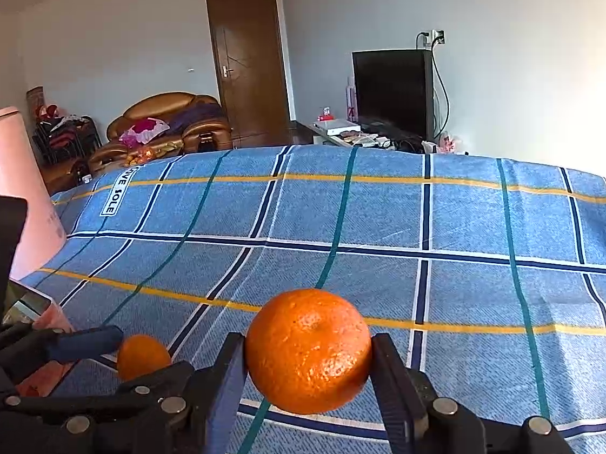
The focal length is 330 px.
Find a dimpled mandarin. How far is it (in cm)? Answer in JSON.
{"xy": [306, 340], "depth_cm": 10.3}
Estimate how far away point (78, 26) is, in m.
2.669
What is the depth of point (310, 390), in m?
0.099
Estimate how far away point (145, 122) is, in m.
3.074
